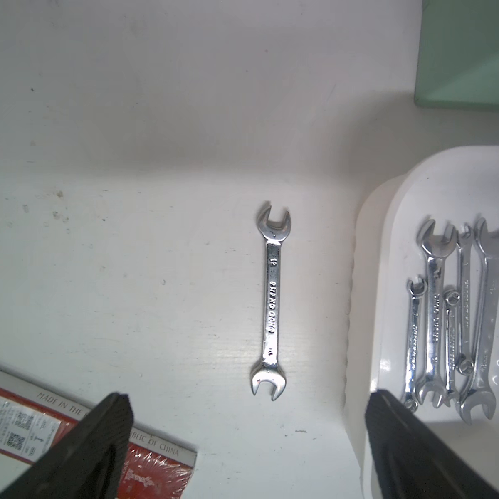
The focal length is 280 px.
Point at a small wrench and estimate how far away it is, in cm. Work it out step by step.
Position in the image: (437, 246)
Endpoints: (435, 407), (436, 236)
Size in the image = √((436 − 435)² + (407 − 236)²) = 171 px
Physical size ≈ 14.2 cm
Distance from the camera = focal length × physical size ÷ size in the image = 280 × 14.2 ÷ 171 = 23.3 cm
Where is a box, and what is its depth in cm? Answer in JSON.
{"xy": [2, 413], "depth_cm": 21.2}
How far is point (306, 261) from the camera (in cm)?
22.8
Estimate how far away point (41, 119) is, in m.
0.20
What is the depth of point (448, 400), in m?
0.25
